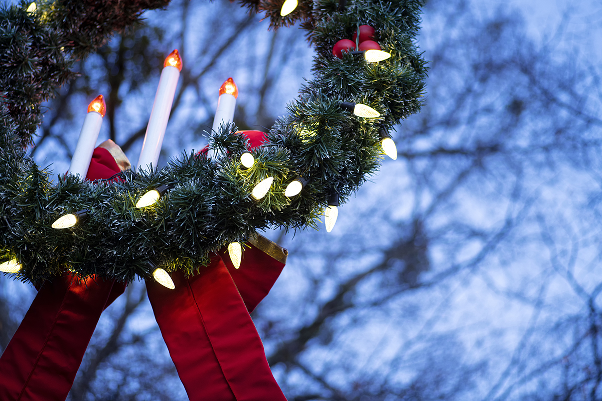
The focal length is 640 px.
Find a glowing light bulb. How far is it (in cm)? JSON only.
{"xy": [360, 109], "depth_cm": 105.1}
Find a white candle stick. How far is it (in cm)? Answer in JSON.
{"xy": [160, 112], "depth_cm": 118.2}
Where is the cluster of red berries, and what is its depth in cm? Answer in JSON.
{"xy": [362, 41], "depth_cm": 121.3}
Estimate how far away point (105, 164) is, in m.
1.281
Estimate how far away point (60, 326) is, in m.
1.107
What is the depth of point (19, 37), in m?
1.263
